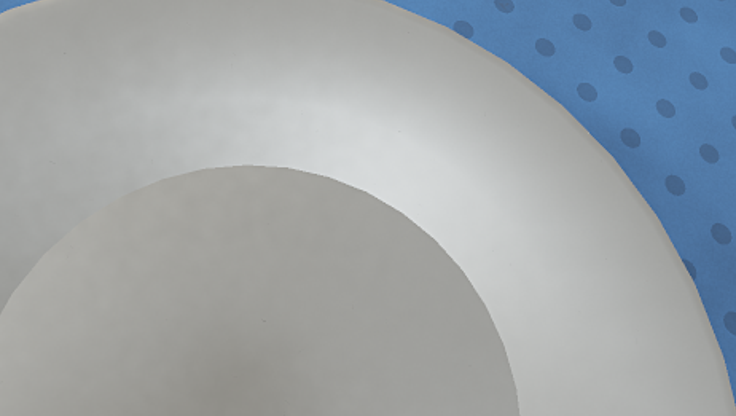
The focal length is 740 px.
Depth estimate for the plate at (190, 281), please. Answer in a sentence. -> The plate at (190, 281) has a depth from the camera of 16.7 cm.
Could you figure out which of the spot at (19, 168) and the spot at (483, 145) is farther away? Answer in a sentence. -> Measured from the camera, the farther of the spot at (19, 168) and the spot at (483, 145) is the spot at (483, 145).
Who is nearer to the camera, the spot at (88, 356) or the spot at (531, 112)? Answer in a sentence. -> In the depth comparison of the spot at (88, 356) and the spot at (531, 112), the closer one is the spot at (88, 356).
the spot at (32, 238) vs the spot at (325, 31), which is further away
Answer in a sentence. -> Of the spot at (32, 238) and the spot at (325, 31), the one farther from the camera is the spot at (325, 31).
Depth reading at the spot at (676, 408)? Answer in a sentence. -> The estimated depth of the spot at (676, 408) from the camera is 17.0 cm.
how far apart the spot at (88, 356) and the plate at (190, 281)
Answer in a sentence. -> distance from the spot at (88, 356) to the plate at (190, 281) is roughly 2.7 cm
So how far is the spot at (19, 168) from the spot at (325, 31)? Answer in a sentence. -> The spot at (325, 31) lies at a distance from the spot at (19, 168) of about 8.0 cm.
